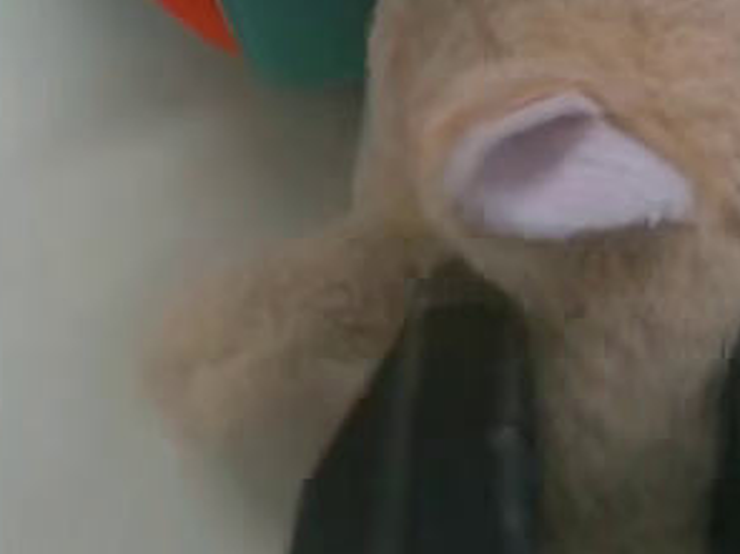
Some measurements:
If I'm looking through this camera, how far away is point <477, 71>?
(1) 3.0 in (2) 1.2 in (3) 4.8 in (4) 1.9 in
1
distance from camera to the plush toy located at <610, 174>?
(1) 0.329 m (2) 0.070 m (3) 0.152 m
2
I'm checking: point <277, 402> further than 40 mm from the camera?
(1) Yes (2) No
1
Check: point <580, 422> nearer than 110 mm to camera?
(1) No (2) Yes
2
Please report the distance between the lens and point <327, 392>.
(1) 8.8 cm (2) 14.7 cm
1
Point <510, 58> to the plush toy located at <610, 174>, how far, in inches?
0.5 in.
